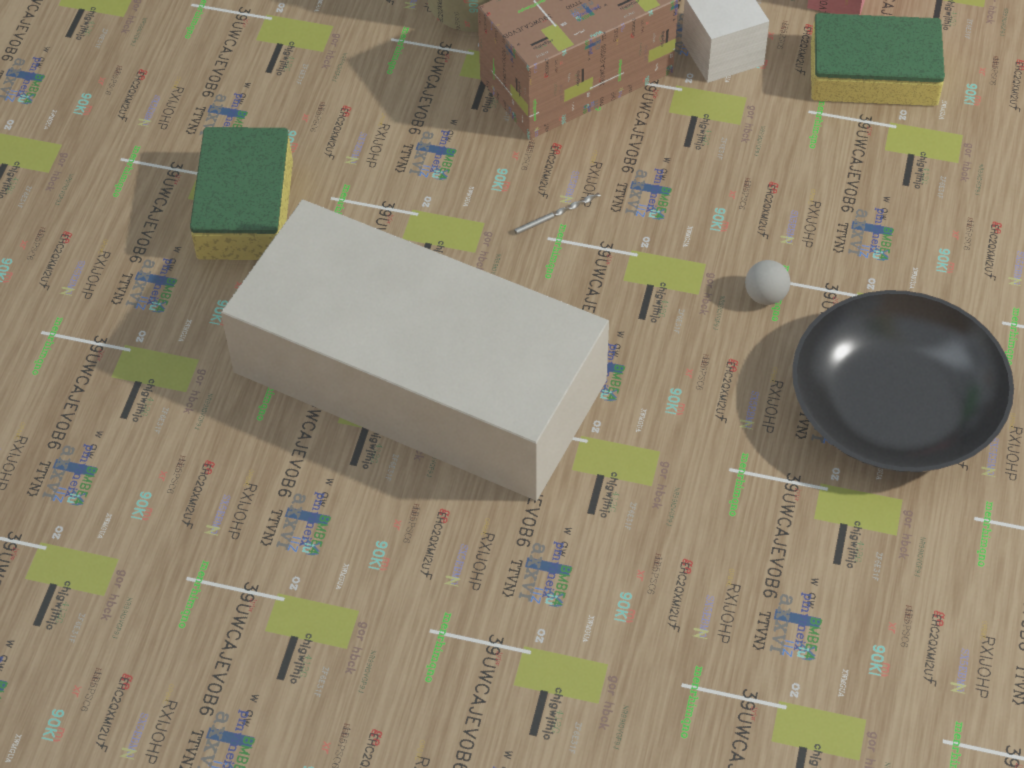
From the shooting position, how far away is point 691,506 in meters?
1.318

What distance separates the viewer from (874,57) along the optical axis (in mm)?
1489

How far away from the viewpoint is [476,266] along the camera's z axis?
1.427 meters

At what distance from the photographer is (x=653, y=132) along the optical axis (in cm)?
149.3

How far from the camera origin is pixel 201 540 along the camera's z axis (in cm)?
130.8

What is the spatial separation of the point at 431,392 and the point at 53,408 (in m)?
0.262

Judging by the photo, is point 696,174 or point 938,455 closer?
point 938,455

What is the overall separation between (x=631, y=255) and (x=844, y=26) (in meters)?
0.243

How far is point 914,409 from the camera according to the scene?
135.2 cm

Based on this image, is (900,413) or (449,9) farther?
(449,9)

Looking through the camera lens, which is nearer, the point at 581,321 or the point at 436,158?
the point at 581,321

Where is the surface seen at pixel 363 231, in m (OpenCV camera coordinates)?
(-0.096, -0.099, 1.359)

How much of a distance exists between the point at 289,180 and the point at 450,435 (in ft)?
0.855

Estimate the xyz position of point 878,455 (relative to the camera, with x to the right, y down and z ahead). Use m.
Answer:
(0.232, 0.045, 1.327)

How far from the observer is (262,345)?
1.332 m

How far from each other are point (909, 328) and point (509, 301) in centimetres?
26.9

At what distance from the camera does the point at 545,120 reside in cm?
148.3

